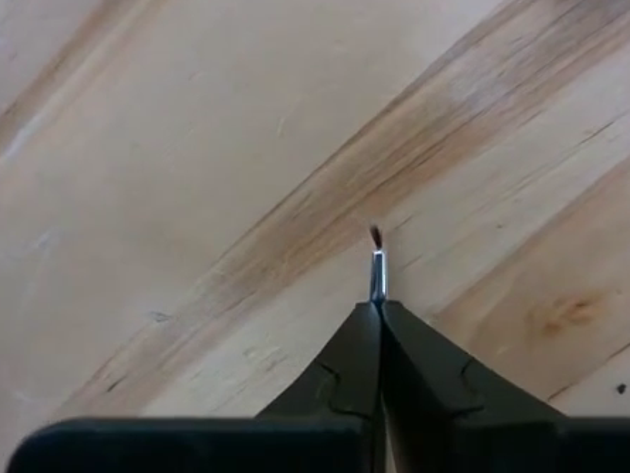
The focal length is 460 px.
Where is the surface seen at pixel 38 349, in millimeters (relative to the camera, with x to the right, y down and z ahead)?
(-75, 31, 127)

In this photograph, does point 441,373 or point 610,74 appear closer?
point 441,373

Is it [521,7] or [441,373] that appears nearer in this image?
[441,373]

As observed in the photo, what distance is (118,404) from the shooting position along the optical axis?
0.426 feet

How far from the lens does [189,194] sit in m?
0.109

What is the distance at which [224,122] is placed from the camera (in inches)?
4.06

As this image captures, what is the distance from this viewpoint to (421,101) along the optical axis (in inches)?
3.84

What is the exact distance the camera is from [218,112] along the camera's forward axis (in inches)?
4.04

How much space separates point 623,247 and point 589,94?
1.43 inches

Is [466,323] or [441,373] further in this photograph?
[466,323]

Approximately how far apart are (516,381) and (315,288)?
5.8 centimetres

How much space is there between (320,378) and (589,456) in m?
0.039

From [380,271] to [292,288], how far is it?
0.072ft

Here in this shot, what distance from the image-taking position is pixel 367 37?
0.095 metres

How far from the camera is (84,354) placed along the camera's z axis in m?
0.126

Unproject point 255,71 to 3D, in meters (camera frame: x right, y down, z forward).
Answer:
(-0.013, -0.035, 0.099)

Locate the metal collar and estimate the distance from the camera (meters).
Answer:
(377, 281), 0.111 meters

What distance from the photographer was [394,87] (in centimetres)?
9.7
